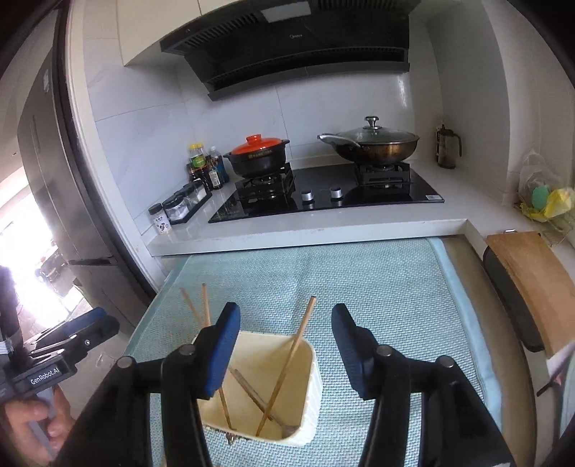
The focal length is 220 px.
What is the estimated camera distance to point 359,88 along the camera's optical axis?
74.5cm

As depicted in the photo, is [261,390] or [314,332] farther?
[314,332]

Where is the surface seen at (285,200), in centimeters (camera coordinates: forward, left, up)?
(71.5, -0.5, 15.8)

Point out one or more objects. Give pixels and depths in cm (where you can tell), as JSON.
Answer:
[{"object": "wooden cutting board", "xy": [532, 284]}, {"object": "cream utensil holder", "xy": [268, 386], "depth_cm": 28.8}, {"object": "light blue mat", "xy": [388, 287], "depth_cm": 41.3}]

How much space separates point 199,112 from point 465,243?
4.055 feet

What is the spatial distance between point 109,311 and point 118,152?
1160 millimetres

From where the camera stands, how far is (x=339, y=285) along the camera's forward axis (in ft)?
1.489

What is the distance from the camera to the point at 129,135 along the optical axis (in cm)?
59.1

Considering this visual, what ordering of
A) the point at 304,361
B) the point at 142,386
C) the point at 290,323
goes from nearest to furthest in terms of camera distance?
1. the point at 142,386
2. the point at 304,361
3. the point at 290,323

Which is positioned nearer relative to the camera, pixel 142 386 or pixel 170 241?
pixel 142 386

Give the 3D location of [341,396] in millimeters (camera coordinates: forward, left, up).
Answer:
(270, -86, -222)

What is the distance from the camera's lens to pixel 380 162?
0.599m

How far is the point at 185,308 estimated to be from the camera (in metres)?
0.491

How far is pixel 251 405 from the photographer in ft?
0.893

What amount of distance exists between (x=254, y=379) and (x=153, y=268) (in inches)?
25.16

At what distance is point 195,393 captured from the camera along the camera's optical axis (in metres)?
0.058

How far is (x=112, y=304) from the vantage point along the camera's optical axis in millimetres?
1029

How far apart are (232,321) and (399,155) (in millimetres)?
686
